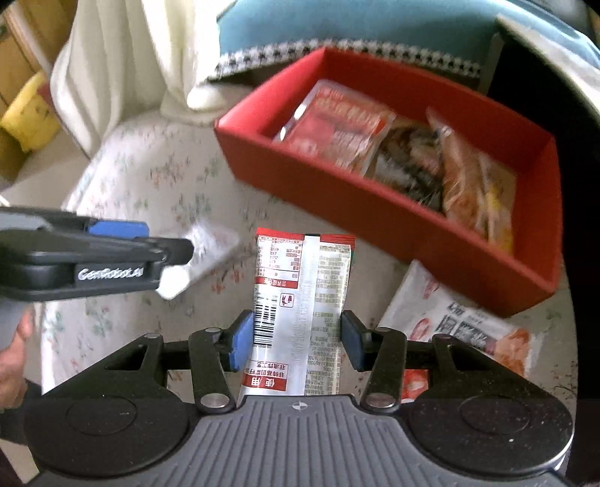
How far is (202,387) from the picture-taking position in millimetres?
60

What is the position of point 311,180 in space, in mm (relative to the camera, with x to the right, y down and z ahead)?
(9, -50, 185)

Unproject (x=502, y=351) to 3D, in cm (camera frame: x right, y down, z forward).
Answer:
(13.3, 6.4, 13.9)

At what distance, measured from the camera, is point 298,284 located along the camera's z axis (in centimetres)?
13.6

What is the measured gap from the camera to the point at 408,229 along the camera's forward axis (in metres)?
0.164

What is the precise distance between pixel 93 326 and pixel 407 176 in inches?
12.29

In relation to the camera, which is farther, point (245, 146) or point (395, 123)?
point (395, 123)

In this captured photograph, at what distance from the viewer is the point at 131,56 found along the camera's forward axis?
0.829 feet

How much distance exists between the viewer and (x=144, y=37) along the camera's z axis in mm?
226

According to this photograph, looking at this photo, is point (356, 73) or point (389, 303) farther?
point (356, 73)

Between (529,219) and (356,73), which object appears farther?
(356,73)

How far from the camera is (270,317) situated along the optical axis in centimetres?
13.3

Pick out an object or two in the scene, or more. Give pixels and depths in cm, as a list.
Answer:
- sachet (210, 250): 21.0 cm
- red-and-white noodle packet (300, 311): 13.3 cm

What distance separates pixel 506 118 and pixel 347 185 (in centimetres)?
19.5

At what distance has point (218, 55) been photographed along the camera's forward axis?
239mm

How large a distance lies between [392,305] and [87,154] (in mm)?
576

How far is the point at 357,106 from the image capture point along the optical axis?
22.7 cm

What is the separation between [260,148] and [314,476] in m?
0.190
